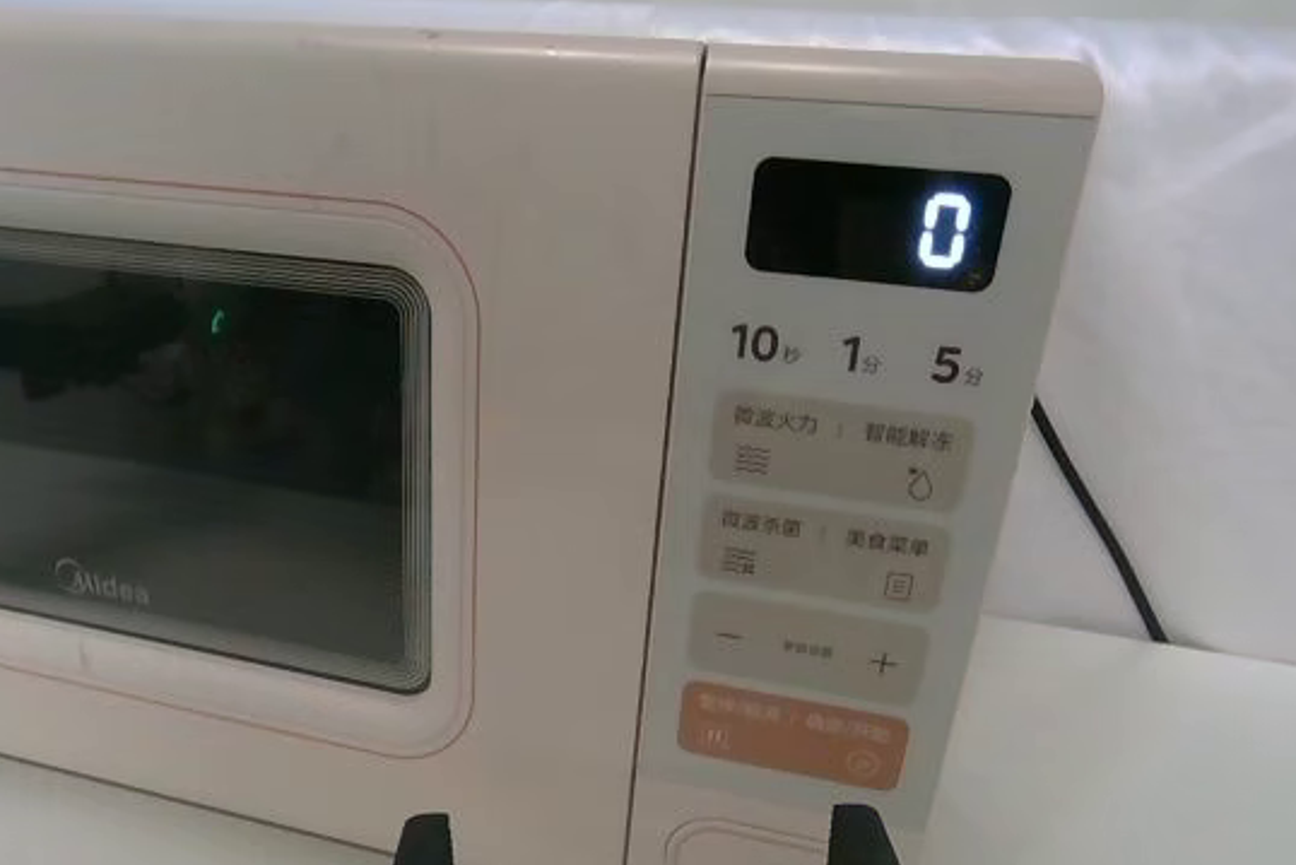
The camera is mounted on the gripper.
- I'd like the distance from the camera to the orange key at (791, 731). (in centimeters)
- 25.2 centimeters
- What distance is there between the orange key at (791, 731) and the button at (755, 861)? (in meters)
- 0.045 meters
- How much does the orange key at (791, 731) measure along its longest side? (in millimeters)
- 60 millimeters
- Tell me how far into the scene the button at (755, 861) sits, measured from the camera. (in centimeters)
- 26.9 centimeters
